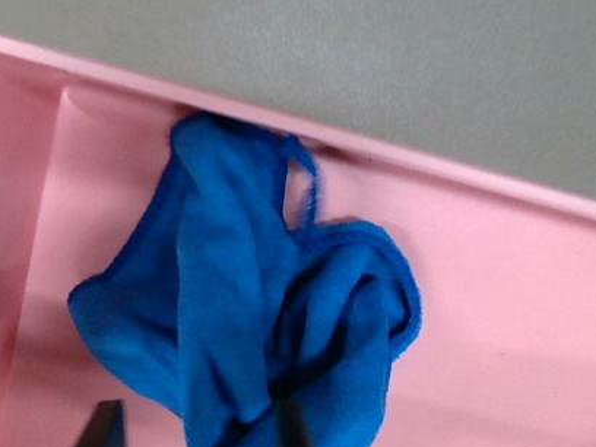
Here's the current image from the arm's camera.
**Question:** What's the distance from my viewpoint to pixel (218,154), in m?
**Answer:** Roughly 0.217 m.

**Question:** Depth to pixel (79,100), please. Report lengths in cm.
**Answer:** It's about 22.9 cm away.

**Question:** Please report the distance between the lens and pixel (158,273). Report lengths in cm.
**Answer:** Roughly 24.0 cm.

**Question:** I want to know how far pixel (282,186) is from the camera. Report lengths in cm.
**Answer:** 23.9 cm, roughly.

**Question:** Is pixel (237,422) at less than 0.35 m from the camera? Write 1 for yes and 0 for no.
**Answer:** 1

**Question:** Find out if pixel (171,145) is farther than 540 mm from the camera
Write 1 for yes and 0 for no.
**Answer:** 0

